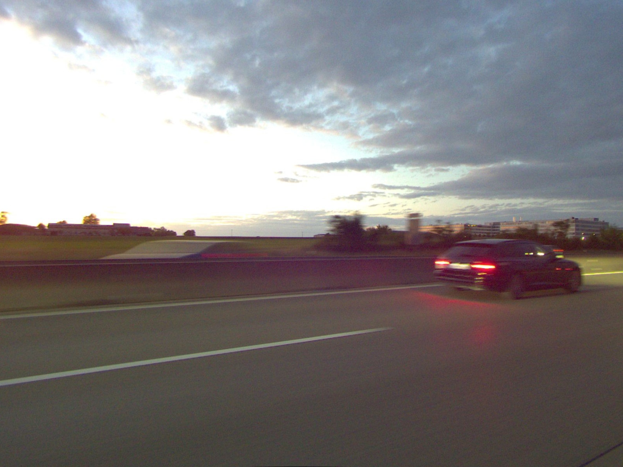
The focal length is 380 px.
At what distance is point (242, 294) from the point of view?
927 centimetres

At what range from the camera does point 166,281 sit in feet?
28.0

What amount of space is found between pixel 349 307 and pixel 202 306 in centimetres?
305

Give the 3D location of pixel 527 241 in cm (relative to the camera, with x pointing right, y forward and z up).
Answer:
(3259, 5907, -124)

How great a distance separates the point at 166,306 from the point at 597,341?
745 centimetres

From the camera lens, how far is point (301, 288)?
1024 cm

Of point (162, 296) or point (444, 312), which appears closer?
point (444, 312)

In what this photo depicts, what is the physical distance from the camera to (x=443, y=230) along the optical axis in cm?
5028

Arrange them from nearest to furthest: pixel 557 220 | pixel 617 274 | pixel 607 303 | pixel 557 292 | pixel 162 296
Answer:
pixel 162 296
pixel 607 303
pixel 557 292
pixel 617 274
pixel 557 220

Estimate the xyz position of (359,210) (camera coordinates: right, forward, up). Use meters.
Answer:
(5.40, 42.92, 2.46)

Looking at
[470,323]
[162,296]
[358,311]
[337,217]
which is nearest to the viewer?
[470,323]

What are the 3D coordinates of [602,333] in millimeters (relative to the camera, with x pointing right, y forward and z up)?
(4699, 6332, -1560)

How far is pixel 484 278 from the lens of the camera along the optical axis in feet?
28.9

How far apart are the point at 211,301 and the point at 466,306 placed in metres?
5.55

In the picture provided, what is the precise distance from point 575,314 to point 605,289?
5.42 metres

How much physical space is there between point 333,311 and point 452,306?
2.76m

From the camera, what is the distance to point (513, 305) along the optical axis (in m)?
8.69

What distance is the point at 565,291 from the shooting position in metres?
11.2

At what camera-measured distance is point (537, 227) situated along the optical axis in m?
62.4

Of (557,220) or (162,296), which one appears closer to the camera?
(162,296)

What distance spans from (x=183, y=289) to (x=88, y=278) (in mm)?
1930

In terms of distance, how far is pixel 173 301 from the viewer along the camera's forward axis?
8.32 meters

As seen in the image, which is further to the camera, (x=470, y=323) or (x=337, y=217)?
(x=337, y=217)
